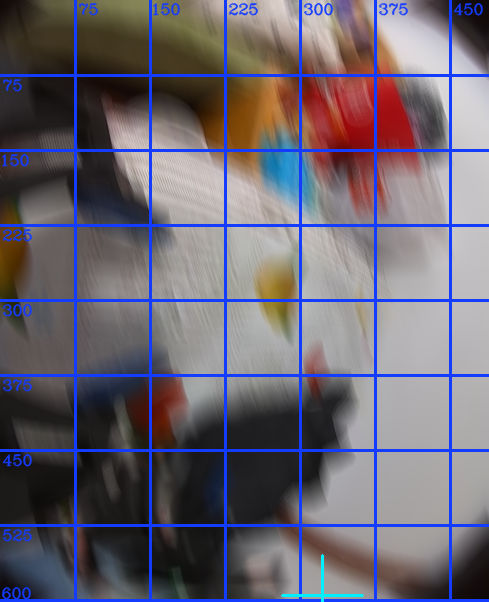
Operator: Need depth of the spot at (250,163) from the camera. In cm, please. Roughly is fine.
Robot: 37 centimetres.
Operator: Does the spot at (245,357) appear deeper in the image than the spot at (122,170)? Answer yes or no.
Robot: Yes.
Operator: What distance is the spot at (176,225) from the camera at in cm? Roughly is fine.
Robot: 14 centimetres.
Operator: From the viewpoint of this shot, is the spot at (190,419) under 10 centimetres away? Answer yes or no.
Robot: No.
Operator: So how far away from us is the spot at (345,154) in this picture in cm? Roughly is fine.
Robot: 42 centimetres.
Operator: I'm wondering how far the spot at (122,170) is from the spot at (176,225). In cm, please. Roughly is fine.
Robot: 7 centimetres.
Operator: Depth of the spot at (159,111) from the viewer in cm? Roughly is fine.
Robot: 37 centimetres.
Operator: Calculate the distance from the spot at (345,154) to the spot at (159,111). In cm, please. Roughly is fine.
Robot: 44 centimetres.
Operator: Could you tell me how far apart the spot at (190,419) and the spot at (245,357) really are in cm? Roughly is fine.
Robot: 7 centimetres.
